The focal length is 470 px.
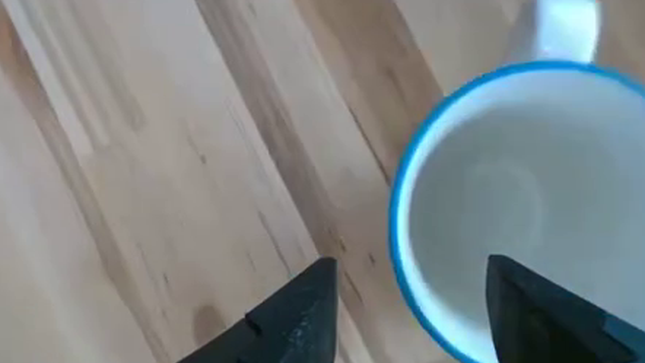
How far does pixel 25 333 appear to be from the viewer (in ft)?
0.816

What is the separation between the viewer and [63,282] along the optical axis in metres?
0.247

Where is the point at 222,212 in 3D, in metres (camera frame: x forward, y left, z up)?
(0.237, 0.048, -0.015)

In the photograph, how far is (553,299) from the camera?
0.255 ft

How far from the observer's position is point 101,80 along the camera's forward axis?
0.250 m

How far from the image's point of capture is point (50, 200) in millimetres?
250

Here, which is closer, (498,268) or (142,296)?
(498,268)

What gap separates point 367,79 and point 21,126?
176 mm

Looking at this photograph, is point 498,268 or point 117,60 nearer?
point 498,268

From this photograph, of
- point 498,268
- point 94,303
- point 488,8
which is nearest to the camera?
point 498,268

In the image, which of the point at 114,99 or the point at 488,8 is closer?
the point at 488,8

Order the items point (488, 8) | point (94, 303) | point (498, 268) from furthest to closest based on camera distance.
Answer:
point (94, 303) → point (488, 8) → point (498, 268)

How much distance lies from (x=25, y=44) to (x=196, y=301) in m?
0.156

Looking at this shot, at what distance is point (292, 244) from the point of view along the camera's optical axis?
23.2 centimetres

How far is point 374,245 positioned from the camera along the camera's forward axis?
226mm

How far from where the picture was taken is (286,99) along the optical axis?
9.27 inches

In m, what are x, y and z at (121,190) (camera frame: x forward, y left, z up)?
(0.245, 0.098, -0.005)

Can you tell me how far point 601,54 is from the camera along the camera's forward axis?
21.5cm

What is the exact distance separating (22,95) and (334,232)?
0.173 metres

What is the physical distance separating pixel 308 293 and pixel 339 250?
146 mm

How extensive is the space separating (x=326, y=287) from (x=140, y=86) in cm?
19.5

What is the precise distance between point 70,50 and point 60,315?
13.3 cm

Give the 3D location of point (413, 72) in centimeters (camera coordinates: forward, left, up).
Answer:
(22.7, -4.5, 5.3)
